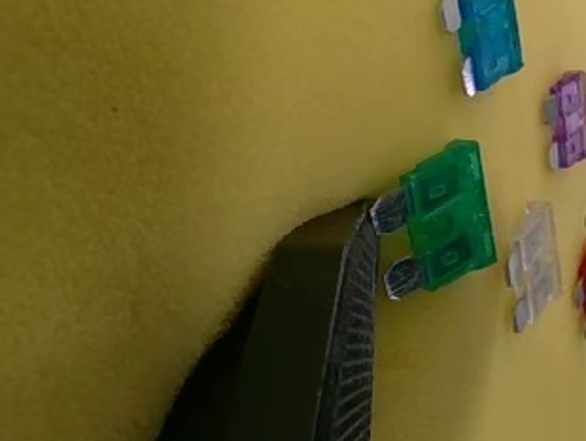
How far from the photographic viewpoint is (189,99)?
0.216ft

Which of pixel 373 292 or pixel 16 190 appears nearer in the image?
pixel 16 190

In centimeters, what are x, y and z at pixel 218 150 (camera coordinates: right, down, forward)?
(-0.7, -0.7, 6.9)

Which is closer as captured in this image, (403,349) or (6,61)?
(6,61)

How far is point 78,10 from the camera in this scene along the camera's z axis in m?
0.057

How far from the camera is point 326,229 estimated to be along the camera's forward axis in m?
0.079

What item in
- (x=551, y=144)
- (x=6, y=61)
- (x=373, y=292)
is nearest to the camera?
(x=6, y=61)

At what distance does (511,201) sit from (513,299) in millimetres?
17

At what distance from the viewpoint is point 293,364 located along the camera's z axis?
0.210 ft

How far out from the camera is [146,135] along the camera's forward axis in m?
0.063

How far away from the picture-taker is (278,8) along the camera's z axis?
2.91 inches

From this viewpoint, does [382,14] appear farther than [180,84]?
Yes

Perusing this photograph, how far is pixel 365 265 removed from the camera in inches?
3.16

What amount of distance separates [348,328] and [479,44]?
5.6 centimetres

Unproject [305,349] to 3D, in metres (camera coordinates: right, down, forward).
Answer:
(0.001, 0.011, 0.065)

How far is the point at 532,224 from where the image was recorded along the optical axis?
12.8 cm

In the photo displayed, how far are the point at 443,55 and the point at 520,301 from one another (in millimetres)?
46

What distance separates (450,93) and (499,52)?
1.3 centimetres

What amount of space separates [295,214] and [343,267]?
1.0 centimetres

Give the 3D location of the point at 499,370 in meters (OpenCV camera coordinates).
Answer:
(0.034, 0.025, 0.120)

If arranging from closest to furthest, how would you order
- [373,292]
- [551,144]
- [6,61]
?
[6,61], [373,292], [551,144]

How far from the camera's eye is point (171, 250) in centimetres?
6.6
